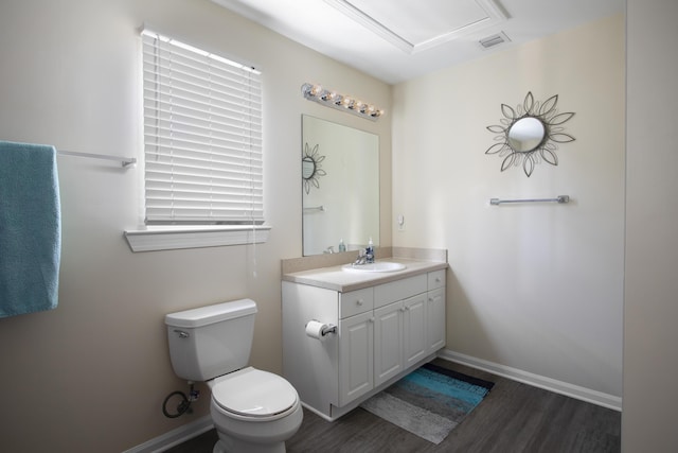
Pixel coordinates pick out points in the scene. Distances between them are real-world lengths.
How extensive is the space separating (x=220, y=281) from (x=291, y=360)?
72 cm

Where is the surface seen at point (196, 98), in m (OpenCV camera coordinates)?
(-0.78, -0.70, 1.99)

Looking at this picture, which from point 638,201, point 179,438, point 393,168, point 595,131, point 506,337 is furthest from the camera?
point 393,168

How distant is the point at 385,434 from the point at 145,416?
4.15 ft

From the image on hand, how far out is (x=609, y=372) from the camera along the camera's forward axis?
2279 millimetres

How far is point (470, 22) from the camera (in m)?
2.31

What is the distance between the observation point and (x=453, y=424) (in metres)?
2.10

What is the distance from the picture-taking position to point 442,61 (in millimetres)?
2834

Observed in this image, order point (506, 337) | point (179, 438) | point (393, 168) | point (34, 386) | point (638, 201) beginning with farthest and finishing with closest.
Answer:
point (393, 168), point (506, 337), point (179, 438), point (34, 386), point (638, 201)

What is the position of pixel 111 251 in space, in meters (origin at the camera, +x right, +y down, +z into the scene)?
(-1.07, 0.12, 1.71)

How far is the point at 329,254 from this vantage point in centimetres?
275

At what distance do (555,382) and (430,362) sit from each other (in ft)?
2.88

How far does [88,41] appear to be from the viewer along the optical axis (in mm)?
1632

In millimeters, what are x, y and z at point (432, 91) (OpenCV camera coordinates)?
(790, -1133, 3043)

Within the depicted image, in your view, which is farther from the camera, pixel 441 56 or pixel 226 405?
pixel 441 56

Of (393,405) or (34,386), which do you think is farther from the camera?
(393,405)

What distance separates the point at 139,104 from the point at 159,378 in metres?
1.39

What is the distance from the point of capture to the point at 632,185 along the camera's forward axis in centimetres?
116

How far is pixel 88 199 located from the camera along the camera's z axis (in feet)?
5.40

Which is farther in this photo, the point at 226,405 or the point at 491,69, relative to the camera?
the point at 491,69

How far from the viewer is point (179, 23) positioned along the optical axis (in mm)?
1914

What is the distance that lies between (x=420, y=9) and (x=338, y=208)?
1.42m

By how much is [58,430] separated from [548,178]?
10.0ft
